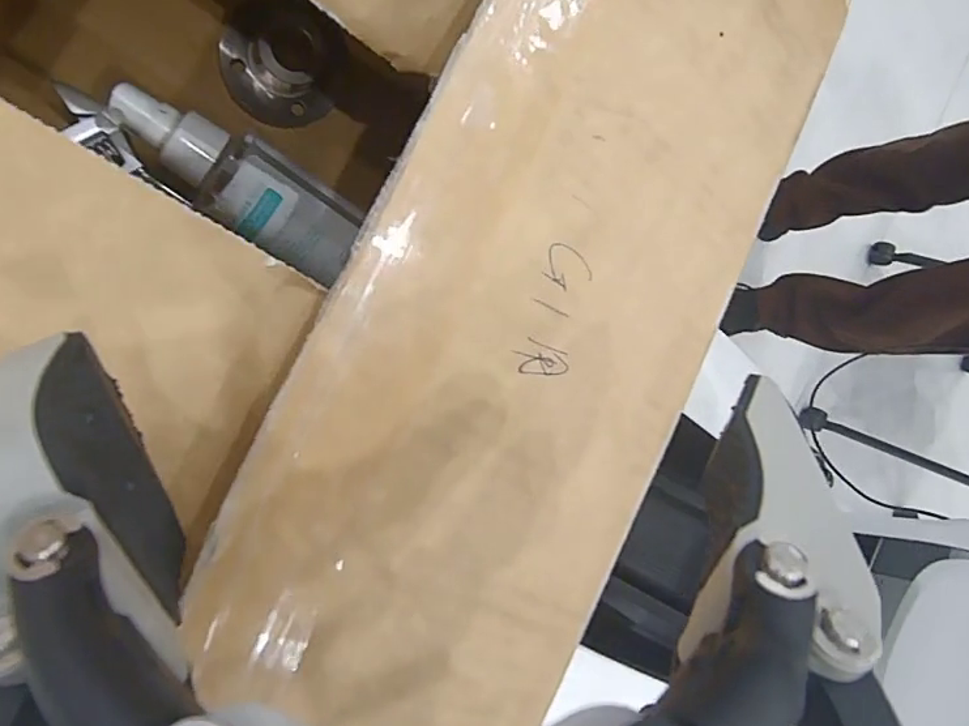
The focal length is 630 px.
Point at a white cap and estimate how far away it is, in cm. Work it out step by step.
Position in the image: (190, 145)
Endpoints: (111, 90), (215, 163)
Size in pixels = sqrt((215 - 111)^2 + (163 - 90)^2) = 127 px
Actual size ≈ 4.8 cm
Distance = focal length * actual size / size in pixels = 630 * 4.8 / 127 = 23.8 cm
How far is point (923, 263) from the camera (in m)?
1.56
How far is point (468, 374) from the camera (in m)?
0.15
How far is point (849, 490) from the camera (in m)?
1.56
